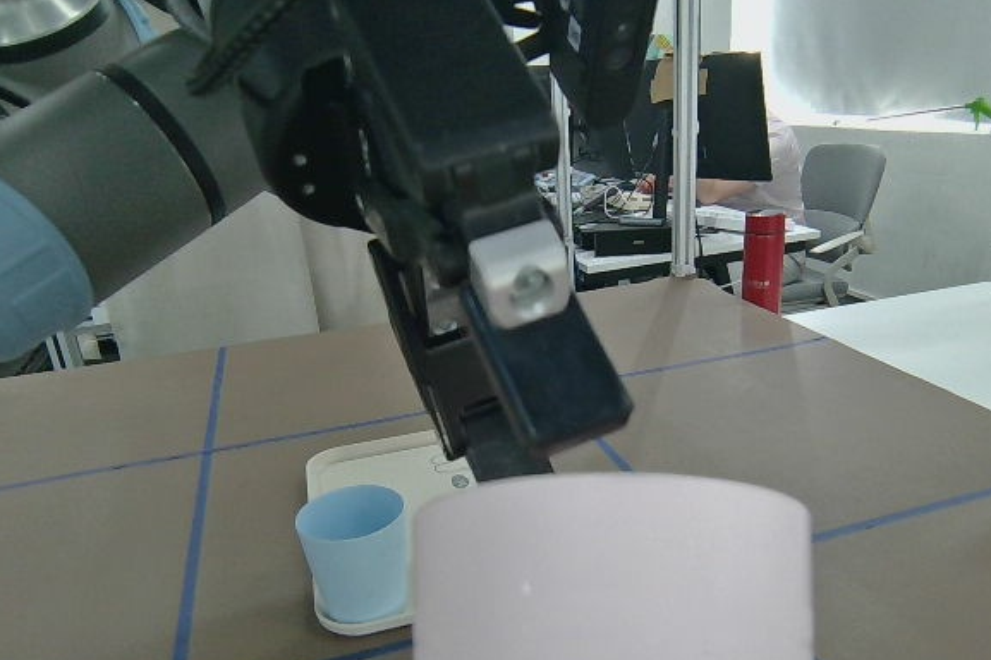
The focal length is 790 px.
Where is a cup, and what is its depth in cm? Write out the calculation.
Pixel: (373, 568)
Opposite edges: (341, 488), (382, 615)
Size in pixels = sqrt((382 - 341)^2 + (615 - 488)^2) = 133 px
Actual size: about 9.7 cm
Distance from the camera = focal length * actual size / size in pixels = 790 * 9.7 / 133 = 57.6 cm
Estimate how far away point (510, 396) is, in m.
0.191
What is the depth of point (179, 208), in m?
0.315
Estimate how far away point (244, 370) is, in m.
1.116
